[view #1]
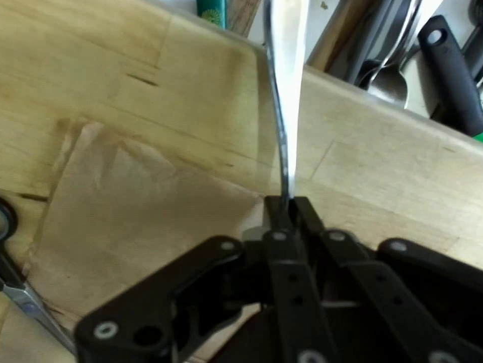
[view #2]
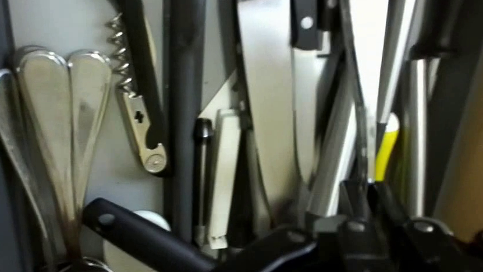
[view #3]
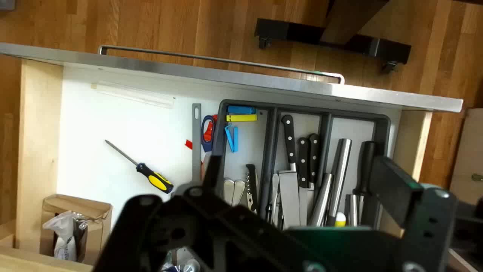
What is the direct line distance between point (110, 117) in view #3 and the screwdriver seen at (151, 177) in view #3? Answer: Roughly 18 centimeters.
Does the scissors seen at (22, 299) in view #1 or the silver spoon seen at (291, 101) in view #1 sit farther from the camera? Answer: The scissors.
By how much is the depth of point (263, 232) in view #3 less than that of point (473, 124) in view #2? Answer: 26 centimeters.
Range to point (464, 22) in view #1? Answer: Roughly 33 centimeters.
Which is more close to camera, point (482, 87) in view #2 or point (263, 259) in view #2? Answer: Point (263, 259) in view #2.
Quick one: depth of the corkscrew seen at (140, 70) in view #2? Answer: Roughly 28 centimeters.
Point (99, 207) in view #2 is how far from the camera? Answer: Roughly 29 centimeters.
